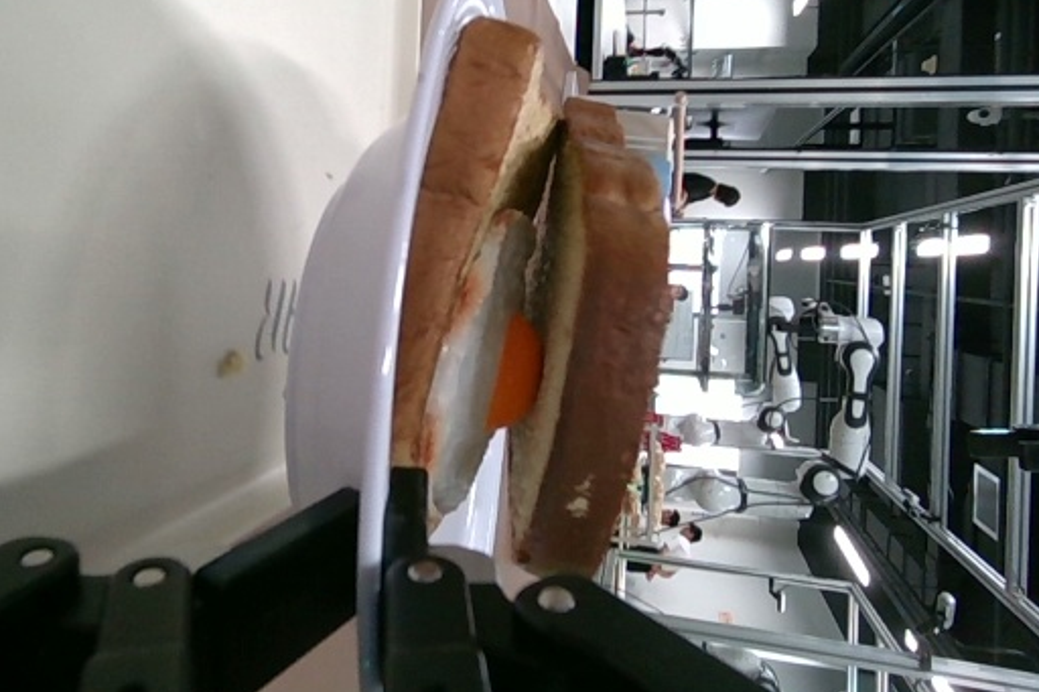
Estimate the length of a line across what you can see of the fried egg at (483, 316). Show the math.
Actual span ≈ 7.0 cm
Endpoints: (436, 512), (510, 210)
Span in pixels = √((510 - 436)² + (512 - 210)²) = 311 px
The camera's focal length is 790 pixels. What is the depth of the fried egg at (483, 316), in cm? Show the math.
Distance = focal length · actual span / span in pixels = 790 · 7.0 / 311 = 17.8 cm
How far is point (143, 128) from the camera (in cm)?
21.9
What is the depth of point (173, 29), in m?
0.232
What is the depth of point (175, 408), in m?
0.239
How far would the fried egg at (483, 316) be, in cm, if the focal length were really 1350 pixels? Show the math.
Distance = focal length · actual span / span in pixels = 1350 · 7.0 / 311 = 30.4 cm
